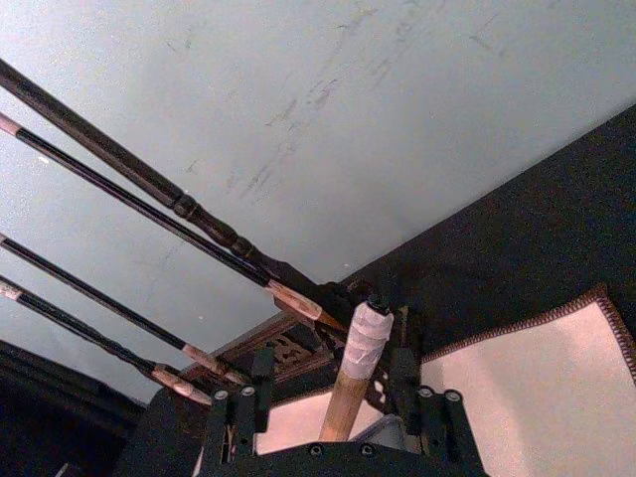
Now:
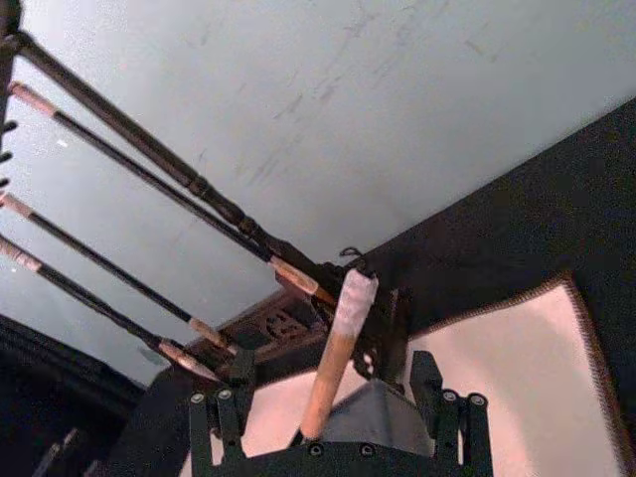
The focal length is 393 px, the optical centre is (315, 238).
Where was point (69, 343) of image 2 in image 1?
[63, 364]
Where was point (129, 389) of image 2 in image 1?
[128, 408]
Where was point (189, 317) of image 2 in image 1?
[182, 344]
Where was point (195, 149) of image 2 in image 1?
[183, 161]
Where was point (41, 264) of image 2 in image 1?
[20, 292]
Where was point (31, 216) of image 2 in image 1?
[3, 243]
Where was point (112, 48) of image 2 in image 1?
[90, 57]
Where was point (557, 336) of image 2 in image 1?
[595, 361]
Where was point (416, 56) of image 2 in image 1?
[418, 53]
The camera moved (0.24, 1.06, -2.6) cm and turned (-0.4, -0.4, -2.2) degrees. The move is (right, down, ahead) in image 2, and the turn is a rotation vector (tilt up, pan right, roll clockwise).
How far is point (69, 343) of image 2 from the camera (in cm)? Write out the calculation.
Match in image 1: (63, 364)
Lens distortion: small
Corrected for the turn = (63, 364) rotated by (0.4, 0.4, 2.2) degrees = (63, 351)
Parallax in y = 351 - 343 = 8 px, too small to triangulate
Depth by eye ≈ 96.1 cm
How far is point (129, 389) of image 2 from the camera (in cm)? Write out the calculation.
Match in image 1: (128, 408)
Lens distortion: small
Corrected for the turn = (128, 408) rotated by (0.4, 0.4, 2.2) degrees = (126, 397)
Parallax in y = 397 - 389 = 8 px, too small to triangulate
Depth by eye ≈ 102.3 cm
